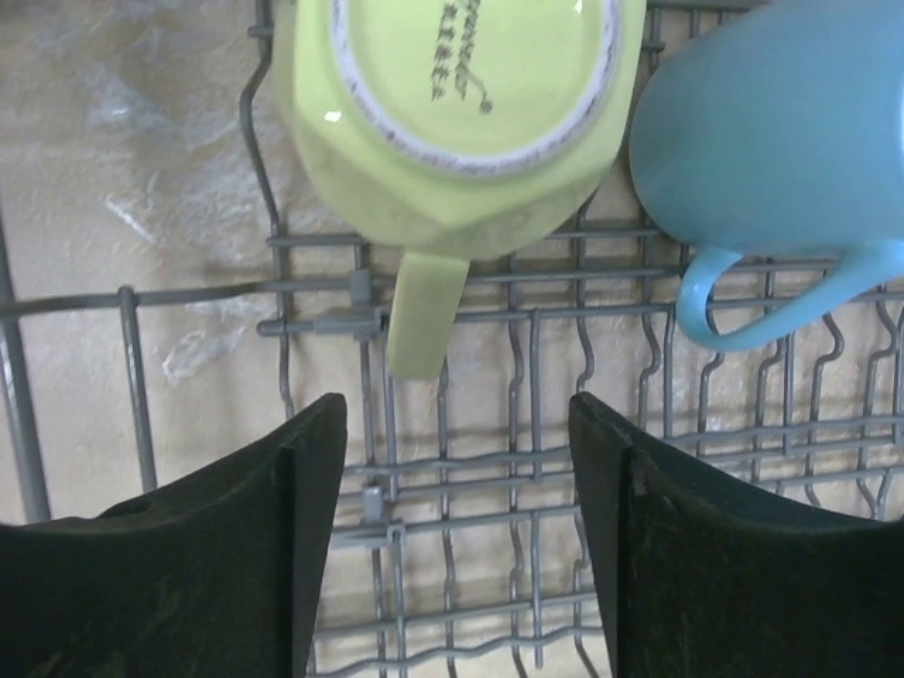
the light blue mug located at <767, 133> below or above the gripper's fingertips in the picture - above
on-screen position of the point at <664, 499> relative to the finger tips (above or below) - below
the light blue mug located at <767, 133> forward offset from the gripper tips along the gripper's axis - 6 cm
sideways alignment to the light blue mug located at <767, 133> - right: 8 cm
